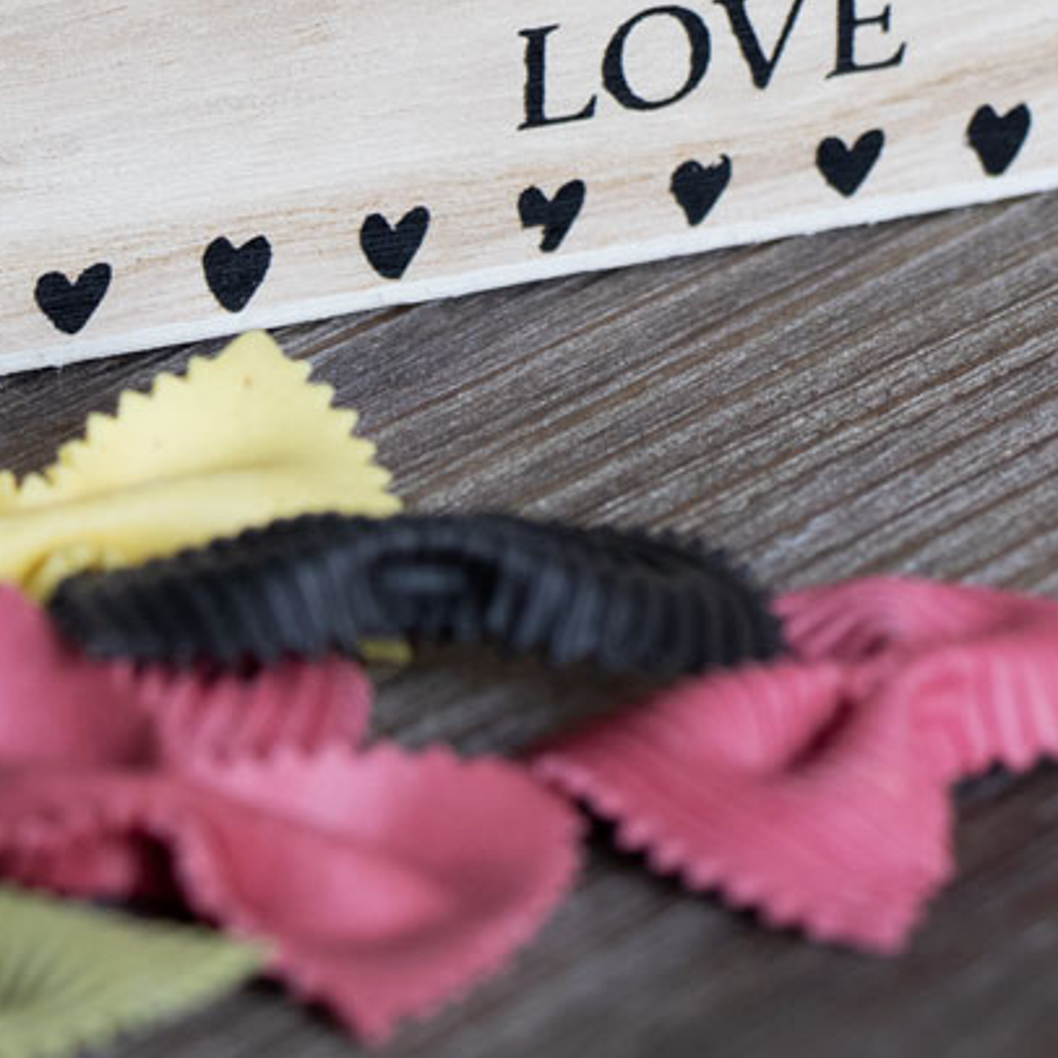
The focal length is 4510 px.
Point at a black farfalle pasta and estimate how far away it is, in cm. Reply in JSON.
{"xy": [428, 598], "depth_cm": 25.7}
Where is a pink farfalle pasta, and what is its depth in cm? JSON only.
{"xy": [207, 809], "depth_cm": 24.0}
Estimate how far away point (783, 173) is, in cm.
31.6
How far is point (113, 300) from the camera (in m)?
0.298
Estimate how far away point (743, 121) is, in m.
0.313
